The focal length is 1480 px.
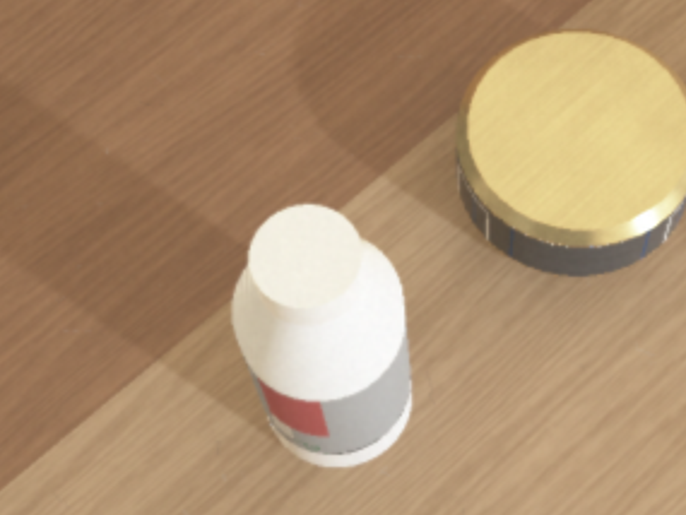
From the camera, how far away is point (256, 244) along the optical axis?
1.308ft

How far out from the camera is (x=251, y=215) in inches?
21.04

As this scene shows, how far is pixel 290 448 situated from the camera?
495 mm

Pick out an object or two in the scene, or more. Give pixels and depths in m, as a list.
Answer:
- can [576,152]: 0.496 m
- bottle [323,338]: 0.407 m

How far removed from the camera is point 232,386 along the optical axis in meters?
0.509

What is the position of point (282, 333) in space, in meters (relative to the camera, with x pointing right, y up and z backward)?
(-0.016, -0.021, -0.409)

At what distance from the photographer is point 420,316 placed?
1.686 ft

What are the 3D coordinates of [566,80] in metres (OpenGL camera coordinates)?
(0.077, 0.061, -0.507)

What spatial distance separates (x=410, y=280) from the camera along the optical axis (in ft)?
1.704

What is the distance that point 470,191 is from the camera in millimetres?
502

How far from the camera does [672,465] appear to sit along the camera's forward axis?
48.6 centimetres
